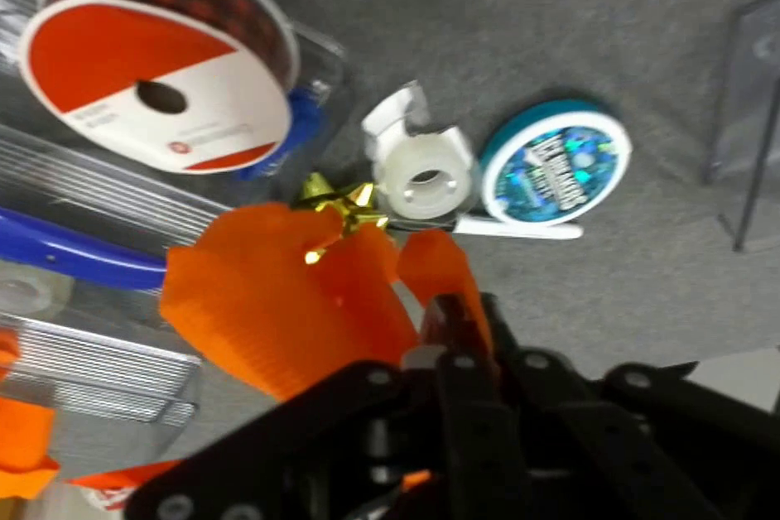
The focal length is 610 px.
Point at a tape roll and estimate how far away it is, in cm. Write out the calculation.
Pixel: (158, 53)
Opposite edges: (21, 71), (297, 71)
Apparent size = 297 − 21 = 276 px
True size ≈ 10.1 cm
Distance from the camera = focal length × true size ÷ apparent size = 610 × 10.1 ÷ 276 = 22.3 cm
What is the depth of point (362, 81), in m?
0.29
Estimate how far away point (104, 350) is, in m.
0.30
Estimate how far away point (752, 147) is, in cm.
35.5
